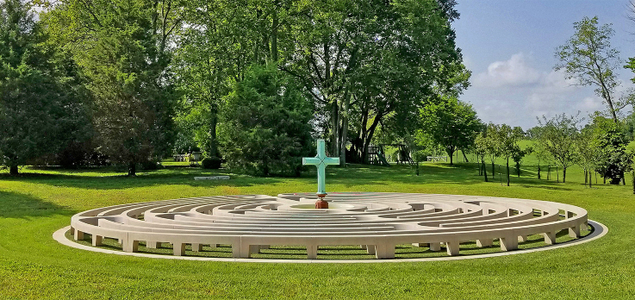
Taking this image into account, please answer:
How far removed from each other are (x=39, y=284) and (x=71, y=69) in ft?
120

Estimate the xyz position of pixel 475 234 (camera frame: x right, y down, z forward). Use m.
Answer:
(3.16, 1.69, 10.43)

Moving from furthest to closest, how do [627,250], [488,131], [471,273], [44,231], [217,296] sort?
[488,131]
[44,231]
[627,250]
[471,273]
[217,296]

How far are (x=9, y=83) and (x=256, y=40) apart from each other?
1685 centimetres

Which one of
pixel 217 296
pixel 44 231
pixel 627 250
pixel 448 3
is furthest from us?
pixel 448 3

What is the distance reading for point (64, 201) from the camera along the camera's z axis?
22.0 meters

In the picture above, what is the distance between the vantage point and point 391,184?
1204 inches

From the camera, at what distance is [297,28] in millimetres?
40062

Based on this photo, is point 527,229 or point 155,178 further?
point 155,178

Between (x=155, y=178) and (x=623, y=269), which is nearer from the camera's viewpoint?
(x=623, y=269)

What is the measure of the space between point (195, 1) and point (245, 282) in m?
36.8

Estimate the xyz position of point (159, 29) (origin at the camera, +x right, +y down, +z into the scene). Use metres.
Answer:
(-14.16, -10.79, 46.69)

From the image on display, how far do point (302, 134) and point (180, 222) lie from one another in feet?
76.5

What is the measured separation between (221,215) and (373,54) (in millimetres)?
28015

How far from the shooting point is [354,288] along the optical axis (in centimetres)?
759

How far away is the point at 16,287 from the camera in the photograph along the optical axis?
25.2 ft

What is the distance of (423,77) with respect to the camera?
39969 mm

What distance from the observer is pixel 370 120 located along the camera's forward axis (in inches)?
2904

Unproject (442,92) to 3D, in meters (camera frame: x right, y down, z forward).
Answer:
(13.03, -5.98, 54.22)

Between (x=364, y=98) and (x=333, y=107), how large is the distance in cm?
287

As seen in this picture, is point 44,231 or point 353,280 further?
point 44,231

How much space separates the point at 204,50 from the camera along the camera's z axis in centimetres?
3981

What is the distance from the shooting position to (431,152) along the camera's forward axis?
63.1 metres
